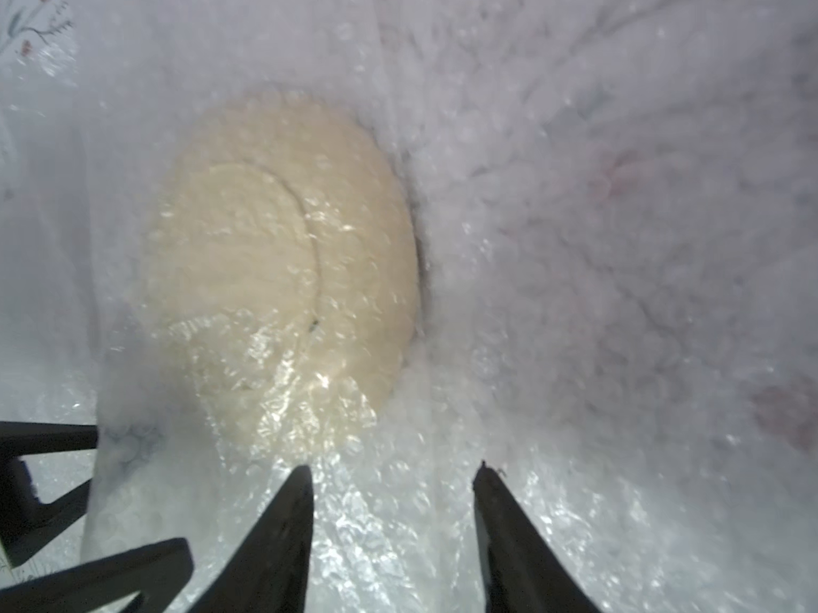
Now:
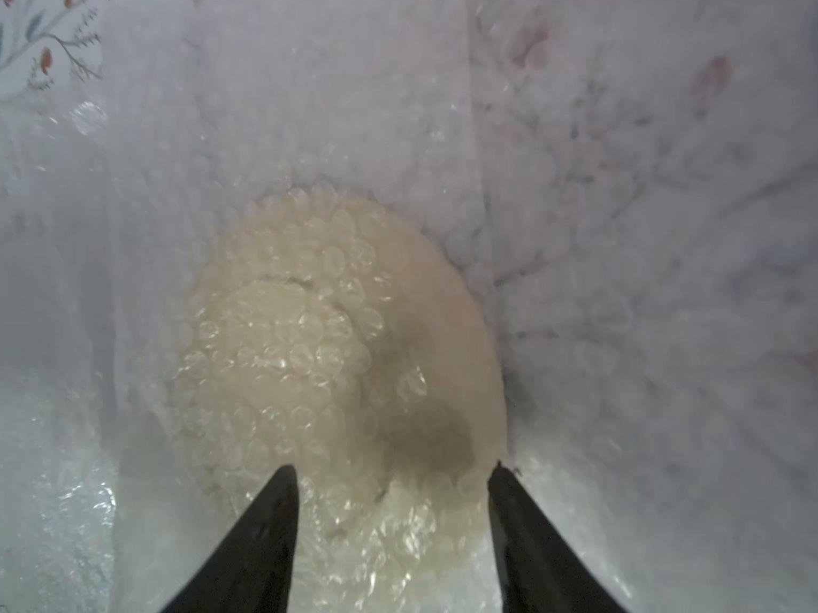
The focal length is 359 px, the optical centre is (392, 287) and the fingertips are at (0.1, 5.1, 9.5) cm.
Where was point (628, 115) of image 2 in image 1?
[473, 13]
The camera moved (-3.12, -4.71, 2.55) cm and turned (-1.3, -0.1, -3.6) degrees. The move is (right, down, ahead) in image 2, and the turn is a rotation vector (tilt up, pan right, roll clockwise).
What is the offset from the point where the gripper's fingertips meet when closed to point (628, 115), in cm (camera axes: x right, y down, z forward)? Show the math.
In image 1: (473, 13)
Lens distortion: small
With the camera's turn undone = (473, 13) rotated by (1.3, 0.1, 3.6) degrees = (493, 6)
Shift in x = 493 − 628 = -135 px
Pixels from centre = 493 − 392 = 101 px
Depth = (focal length × move right − pixels from centre × move ahead) / shift = (359 × (-3.12) − 101 × 2.55) / (-135) = (-1120.08 − 257.55) / (-135) = -1377.63 / (-135) = 10.2 cm
Right of the camera ≈ 6.7 cm
Down from the camera ≈ -4.6 cm
From the fingertips = (right, down, depth) − fingertips = (6.7, -4.6, 10.2) − (0.1, 5.1, 9.5) = (6.6, -9.7, 0.7) cm
Is that point where the fingertips would close? no
